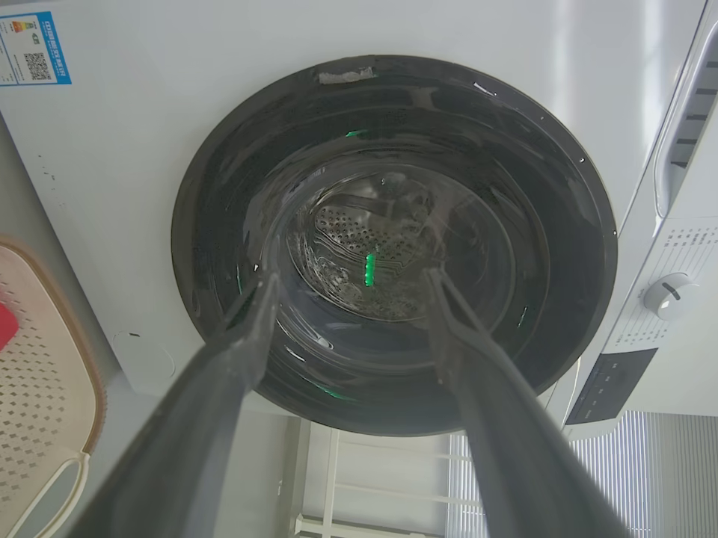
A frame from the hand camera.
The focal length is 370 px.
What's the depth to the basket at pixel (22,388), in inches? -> It's about 16.8 inches away.
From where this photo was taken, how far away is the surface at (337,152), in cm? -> Close to 35.9 centimetres.
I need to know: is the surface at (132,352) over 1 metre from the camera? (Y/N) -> N
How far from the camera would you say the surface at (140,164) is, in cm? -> 41.9 centimetres, roughly.
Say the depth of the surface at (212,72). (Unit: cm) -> Close to 35.7 centimetres.
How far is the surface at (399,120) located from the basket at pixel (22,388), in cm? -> It comes to 53.5 centimetres.
